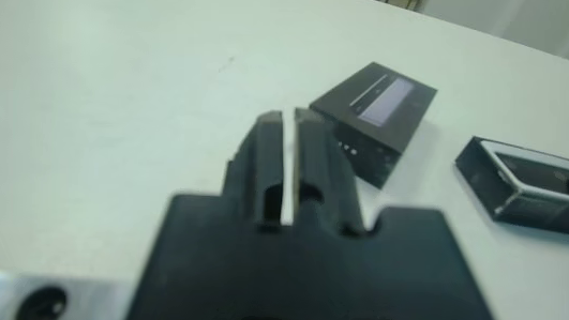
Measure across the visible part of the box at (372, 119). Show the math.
Real span ≈ 5.2 cm
Endpoints: (326, 93), (408, 140)
Span in the image = √((408 - 326)² + (140 - 93)²) = 95 px
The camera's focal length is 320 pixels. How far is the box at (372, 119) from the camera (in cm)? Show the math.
Distance from the camera = focal length · real span / span in the image = 320 · 5.2 / 95 = 17.5 cm
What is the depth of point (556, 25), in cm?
203.9
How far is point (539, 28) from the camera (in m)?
2.078
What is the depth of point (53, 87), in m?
0.171
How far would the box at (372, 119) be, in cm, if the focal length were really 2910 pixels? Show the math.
Distance from the camera = focal length · real span / span in the image = 2910 · 5.2 / 95 = 159.3 cm
